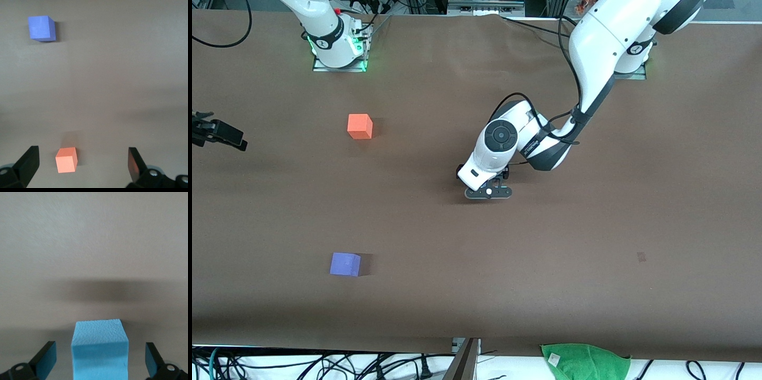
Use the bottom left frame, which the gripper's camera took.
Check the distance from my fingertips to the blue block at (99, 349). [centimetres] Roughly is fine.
1
